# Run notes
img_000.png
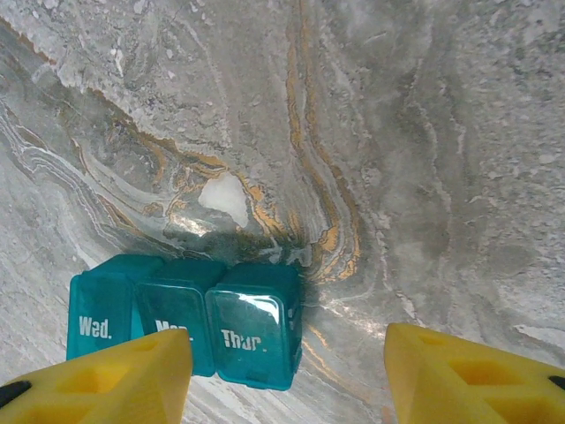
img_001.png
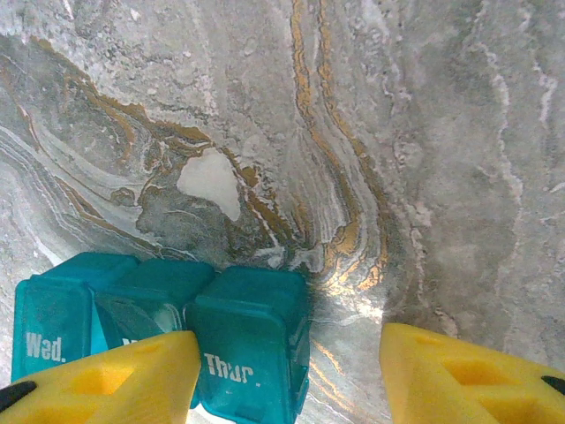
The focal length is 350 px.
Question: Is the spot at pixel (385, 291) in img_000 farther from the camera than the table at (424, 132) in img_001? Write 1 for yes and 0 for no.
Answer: 1

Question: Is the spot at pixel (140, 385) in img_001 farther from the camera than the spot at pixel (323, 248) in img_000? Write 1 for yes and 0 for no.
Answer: 0

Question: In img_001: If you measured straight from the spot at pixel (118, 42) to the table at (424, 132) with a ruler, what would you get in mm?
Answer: roughly 84 millimetres

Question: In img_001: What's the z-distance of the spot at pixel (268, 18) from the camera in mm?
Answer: roughly 80 millimetres

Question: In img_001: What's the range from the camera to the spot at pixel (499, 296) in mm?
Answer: roughly 85 millimetres

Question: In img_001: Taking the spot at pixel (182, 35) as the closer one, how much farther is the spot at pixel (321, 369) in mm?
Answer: roughly 24 millimetres

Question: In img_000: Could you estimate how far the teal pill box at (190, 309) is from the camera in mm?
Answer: roughly 121 millimetres

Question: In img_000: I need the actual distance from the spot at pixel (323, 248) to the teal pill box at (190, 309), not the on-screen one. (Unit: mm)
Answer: roughly 52 millimetres

